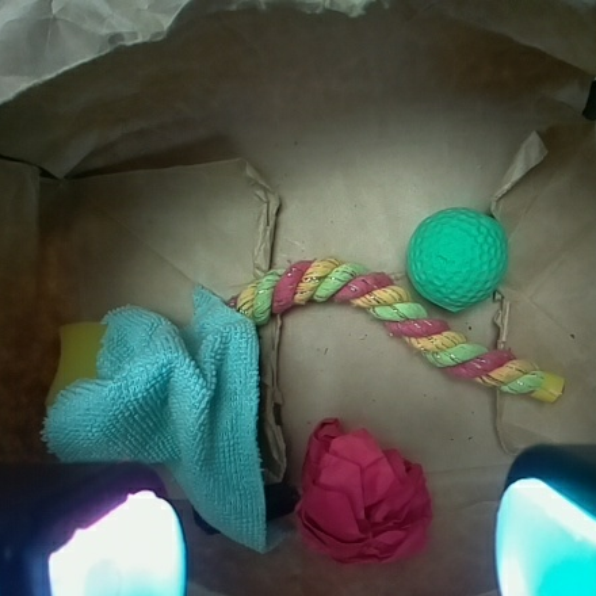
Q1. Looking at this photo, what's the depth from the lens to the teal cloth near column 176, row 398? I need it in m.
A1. 0.15 meters

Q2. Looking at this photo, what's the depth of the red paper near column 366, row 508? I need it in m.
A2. 0.18 meters

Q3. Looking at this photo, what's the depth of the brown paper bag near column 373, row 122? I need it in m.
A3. 0.19 meters

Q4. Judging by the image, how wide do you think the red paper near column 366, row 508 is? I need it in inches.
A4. 2 inches

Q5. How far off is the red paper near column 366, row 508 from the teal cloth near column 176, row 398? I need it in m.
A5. 0.09 meters

